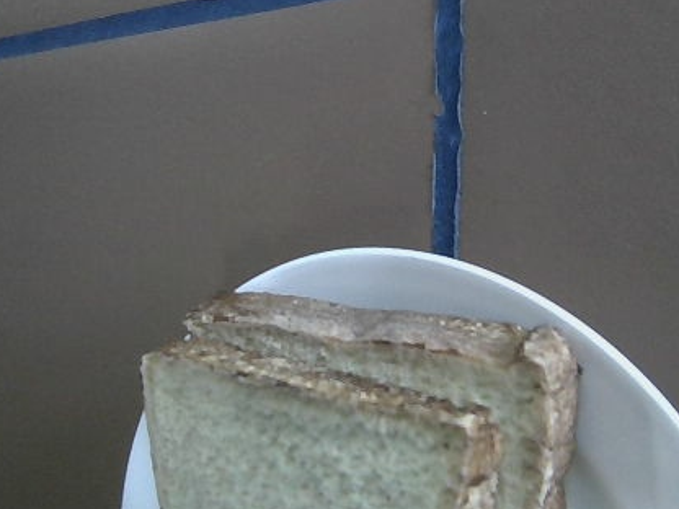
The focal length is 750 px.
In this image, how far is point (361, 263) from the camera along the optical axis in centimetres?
21.0

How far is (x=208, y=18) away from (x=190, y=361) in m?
0.15

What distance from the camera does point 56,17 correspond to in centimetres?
33.4

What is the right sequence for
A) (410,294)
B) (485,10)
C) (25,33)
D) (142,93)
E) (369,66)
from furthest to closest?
(25,33), (142,93), (369,66), (485,10), (410,294)

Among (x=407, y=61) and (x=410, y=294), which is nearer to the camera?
(x=410, y=294)

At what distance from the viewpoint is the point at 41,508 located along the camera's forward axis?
338 millimetres

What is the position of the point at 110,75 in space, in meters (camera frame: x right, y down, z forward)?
(-0.095, -0.074, 0.315)

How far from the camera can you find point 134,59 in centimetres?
30.7

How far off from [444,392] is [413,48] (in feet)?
0.37

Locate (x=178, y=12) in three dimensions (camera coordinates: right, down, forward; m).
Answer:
(-0.062, -0.094, 0.293)

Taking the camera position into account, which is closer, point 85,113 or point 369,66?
point 369,66

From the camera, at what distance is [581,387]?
0.18 metres

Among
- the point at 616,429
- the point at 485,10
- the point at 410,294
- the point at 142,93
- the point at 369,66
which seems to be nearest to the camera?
the point at 616,429

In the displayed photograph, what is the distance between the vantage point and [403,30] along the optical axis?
240mm

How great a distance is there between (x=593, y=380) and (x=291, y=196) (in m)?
0.13

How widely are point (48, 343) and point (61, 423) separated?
35 mm

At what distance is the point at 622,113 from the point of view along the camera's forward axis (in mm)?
203

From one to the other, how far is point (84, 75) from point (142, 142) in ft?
0.16

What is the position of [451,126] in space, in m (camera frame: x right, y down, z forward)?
(0.035, -0.040, 0.231)

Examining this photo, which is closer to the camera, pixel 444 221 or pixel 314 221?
pixel 444 221

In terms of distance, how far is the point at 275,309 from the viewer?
213 mm

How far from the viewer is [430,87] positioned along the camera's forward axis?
23.4 centimetres

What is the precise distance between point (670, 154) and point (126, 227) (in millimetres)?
208
